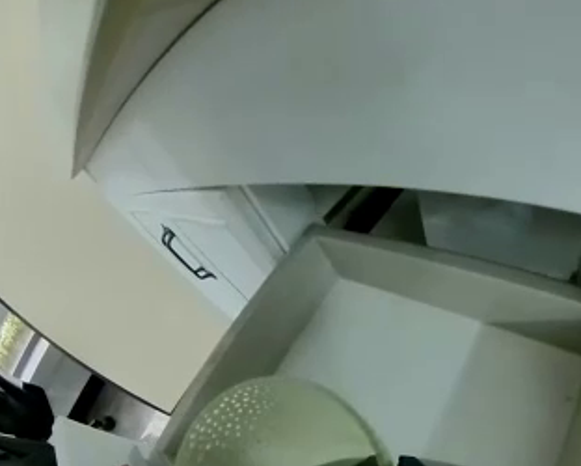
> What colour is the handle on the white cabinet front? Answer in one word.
Black
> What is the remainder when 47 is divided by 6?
The remainder is 5.
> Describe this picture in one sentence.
A pale green, round item with small holes is at the near edge of a mostly empty, pulled-out white drawer, next to a white cabinet front with a black handle.
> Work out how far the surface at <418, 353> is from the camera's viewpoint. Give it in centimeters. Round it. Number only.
18
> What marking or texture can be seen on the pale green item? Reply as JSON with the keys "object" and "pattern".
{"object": "pale green round item", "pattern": "many small holes or dots"}
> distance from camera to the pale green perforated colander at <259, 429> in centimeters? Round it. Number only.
12
